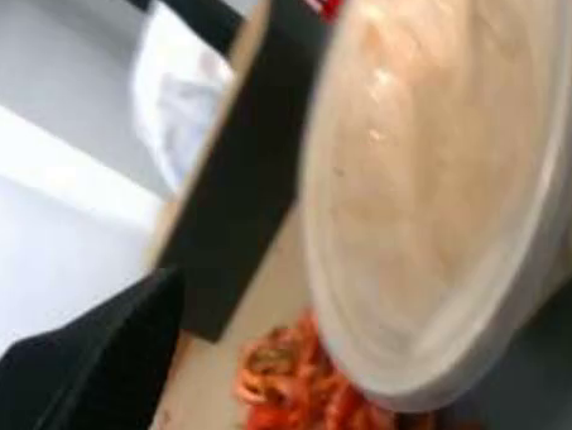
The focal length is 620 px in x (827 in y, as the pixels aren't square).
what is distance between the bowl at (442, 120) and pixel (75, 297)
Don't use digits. Forty-nine centimetres
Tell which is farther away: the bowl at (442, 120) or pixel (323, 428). Pixel (323, 428)
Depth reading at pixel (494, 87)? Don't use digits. Twenty-four centimetres
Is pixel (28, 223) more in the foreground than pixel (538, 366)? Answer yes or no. No
